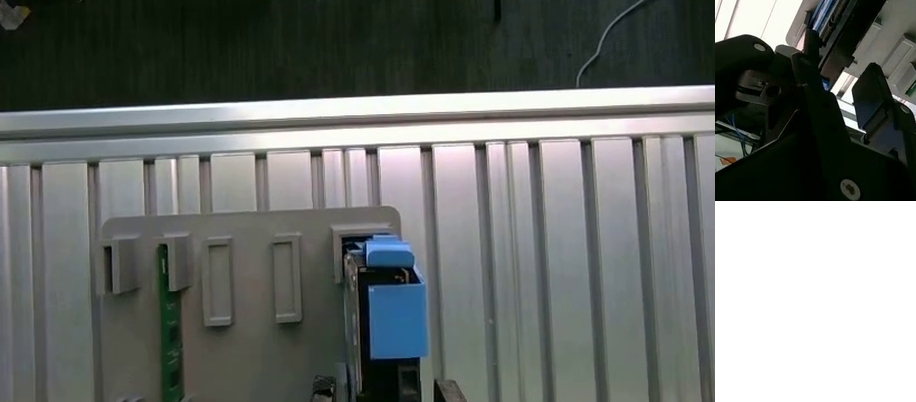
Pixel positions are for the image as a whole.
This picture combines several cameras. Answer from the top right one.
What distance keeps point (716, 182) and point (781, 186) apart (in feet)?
0.051

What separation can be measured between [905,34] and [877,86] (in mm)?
187

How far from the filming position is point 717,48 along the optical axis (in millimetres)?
97

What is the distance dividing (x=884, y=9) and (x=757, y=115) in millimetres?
1210

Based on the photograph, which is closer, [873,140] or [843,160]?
[843,160]

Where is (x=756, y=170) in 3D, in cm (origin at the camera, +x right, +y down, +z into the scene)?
(-1.5, 1.8, 7.0)

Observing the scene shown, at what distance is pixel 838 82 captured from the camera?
346 millimetres

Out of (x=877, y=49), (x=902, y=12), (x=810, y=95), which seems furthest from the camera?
(x=877, y=49)

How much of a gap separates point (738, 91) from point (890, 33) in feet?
0.762

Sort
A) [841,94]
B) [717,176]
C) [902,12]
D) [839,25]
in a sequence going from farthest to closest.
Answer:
[841,94] > [902,12] > [839,25] > [717,176]

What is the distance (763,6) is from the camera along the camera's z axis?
0.294 meters

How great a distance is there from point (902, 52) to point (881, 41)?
2.7 centimetres

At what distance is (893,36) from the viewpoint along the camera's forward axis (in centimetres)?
29.5

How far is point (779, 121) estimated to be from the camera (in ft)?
0.361

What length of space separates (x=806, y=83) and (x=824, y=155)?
0.036 m

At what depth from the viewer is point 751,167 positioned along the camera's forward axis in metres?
0.070

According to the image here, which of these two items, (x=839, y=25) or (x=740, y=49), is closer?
(x=740, y=49)

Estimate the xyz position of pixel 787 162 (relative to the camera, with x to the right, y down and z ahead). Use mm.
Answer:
(-8, 17, 75)

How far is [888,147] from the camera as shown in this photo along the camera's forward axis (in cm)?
10.6

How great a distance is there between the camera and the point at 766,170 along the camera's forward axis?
0.232 feet

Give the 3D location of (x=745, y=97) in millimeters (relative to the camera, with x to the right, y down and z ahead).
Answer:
(-28, -1, 107)

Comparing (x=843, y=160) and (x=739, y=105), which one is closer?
(x=843, y=160)

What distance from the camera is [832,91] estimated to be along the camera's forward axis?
354 mm
